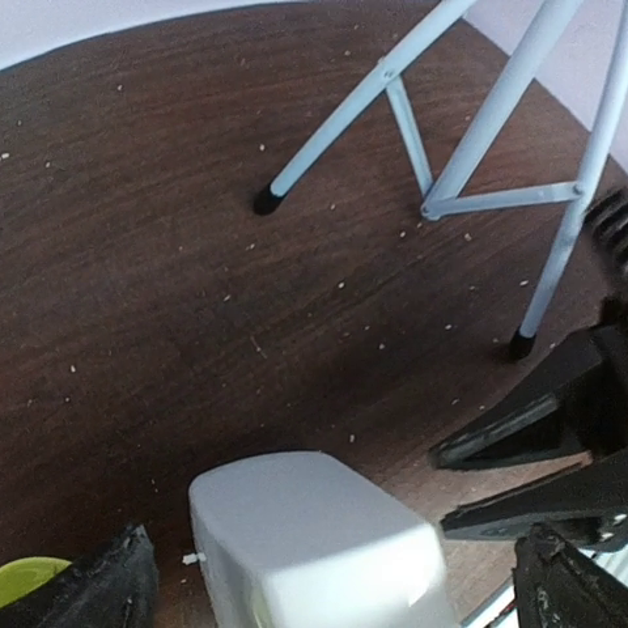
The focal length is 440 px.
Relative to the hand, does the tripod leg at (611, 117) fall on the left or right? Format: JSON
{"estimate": "right"}

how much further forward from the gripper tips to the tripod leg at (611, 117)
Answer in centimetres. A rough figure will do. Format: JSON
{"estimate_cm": 16}

